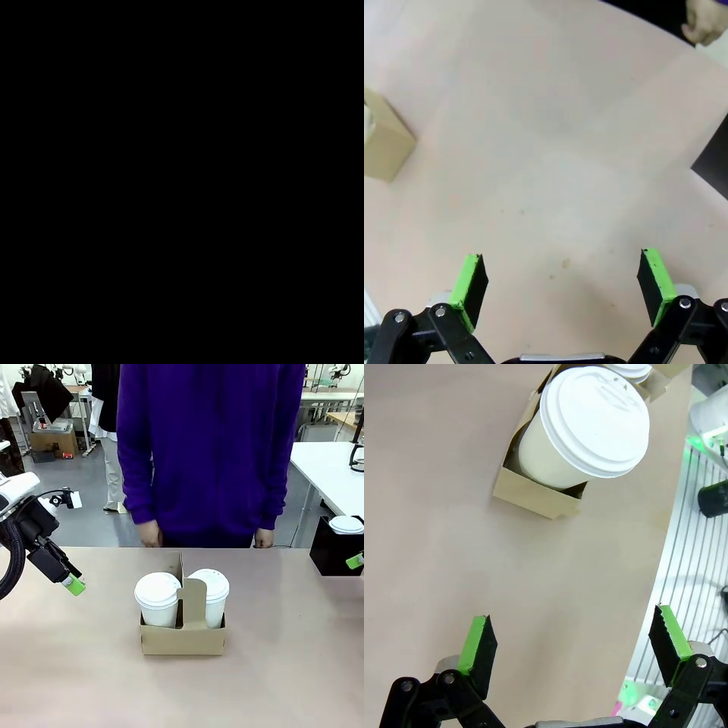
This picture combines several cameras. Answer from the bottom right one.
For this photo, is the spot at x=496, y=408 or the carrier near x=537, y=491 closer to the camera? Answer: the carrier near x=537, y=491
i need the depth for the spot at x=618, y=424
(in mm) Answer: 177 millimeters
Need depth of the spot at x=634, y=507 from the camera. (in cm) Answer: 38.5 centimeters
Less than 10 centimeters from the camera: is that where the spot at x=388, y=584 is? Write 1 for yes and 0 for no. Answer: 0
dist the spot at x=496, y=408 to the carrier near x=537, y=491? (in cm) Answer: 16.9 centimeters
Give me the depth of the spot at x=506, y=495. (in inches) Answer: 12.1 inches
